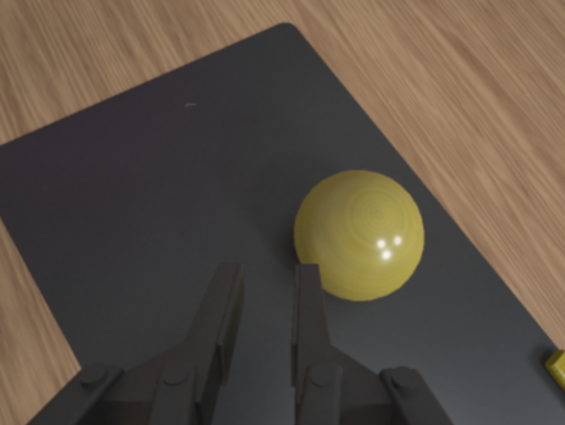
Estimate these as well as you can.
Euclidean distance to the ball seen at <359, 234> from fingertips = 7.6 cm
